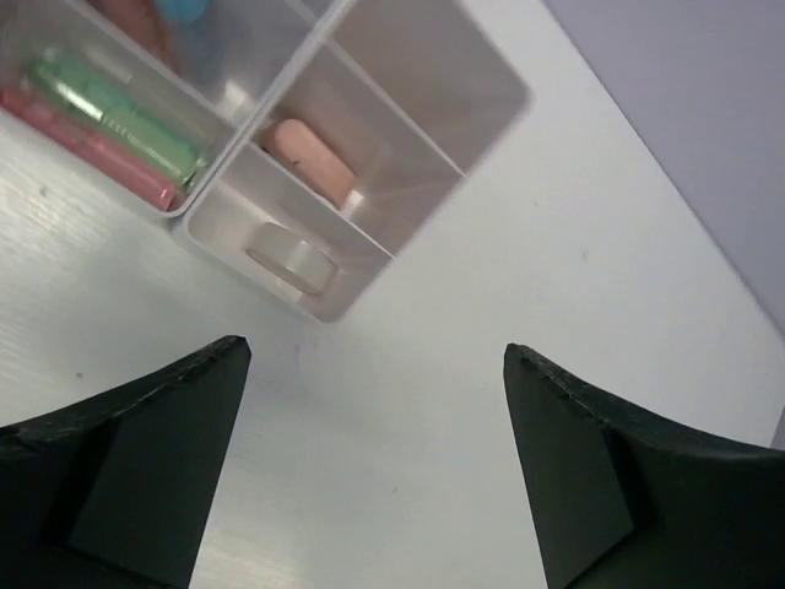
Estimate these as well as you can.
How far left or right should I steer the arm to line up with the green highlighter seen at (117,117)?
left by 13.9 centimetres

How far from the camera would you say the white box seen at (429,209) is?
about 25.0 centimetres

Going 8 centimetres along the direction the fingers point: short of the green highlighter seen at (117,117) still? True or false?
true

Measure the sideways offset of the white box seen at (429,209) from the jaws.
right by 2.4 centimetres

